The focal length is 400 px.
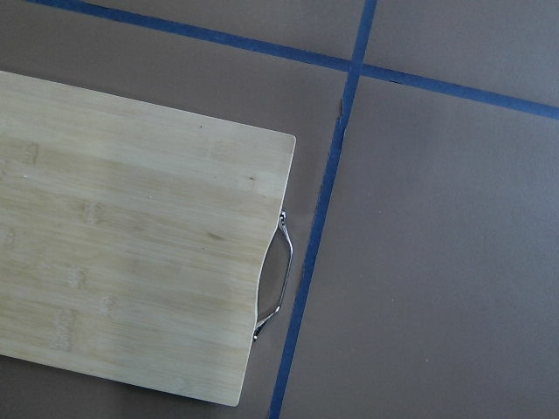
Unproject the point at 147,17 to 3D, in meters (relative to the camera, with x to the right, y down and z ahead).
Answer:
(-0.119, -0.169, 0.359)

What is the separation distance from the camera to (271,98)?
0.36m

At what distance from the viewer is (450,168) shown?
36.0cm

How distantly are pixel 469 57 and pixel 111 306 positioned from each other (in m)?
0.39

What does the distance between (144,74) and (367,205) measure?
0.755 ft

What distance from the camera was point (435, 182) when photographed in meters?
0.36

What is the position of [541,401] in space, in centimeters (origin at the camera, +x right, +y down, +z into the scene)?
(23.7, 17.6, 36.4)

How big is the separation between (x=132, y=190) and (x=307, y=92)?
0.18 metres

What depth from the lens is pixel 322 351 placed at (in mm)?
364

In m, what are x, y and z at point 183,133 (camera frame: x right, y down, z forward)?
(-0.084, -0.064, 0.350)

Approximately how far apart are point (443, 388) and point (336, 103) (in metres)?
0.27

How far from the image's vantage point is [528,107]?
14.09 inches

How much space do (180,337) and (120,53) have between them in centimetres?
25.7

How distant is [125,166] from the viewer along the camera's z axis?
0.35 metres

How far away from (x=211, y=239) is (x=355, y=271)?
13.1 cm

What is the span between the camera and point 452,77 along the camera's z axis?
358 millimetres

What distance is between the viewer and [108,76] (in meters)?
0.36

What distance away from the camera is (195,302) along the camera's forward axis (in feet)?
1.16
